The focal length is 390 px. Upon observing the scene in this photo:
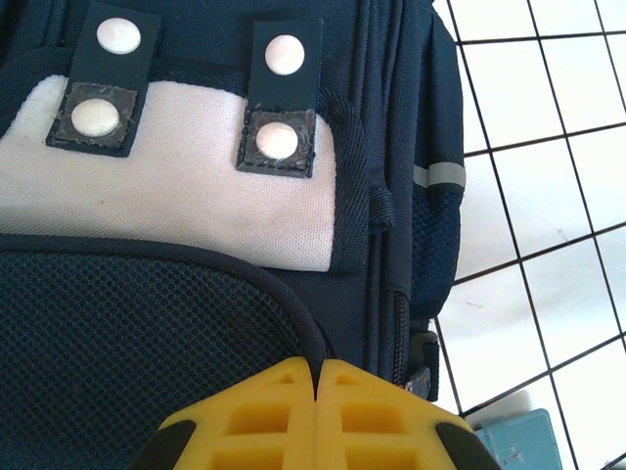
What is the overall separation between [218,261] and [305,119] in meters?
0.06

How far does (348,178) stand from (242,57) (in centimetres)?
5.8

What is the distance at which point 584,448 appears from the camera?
336 millimetres

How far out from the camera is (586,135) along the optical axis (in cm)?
38.5

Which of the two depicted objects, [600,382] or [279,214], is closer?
[279,214]

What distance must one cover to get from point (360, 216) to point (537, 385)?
0.992 feet

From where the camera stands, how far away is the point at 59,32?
12.7 cm

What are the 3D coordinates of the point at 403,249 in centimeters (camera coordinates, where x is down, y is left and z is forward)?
(0.4, -3.3, 13.7)

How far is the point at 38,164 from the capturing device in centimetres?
11.2

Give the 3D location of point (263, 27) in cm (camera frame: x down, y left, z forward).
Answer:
(-7.2, 1.6, 13.3)

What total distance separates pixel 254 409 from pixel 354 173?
0.262 ft

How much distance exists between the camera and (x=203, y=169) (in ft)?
0.39

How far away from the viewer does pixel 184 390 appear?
0.10m

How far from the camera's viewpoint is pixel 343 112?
0.433 feet

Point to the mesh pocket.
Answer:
(127,333)

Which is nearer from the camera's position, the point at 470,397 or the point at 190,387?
the point at 190,387

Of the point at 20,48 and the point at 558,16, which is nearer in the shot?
the point at 20,48

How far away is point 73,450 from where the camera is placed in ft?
0.31
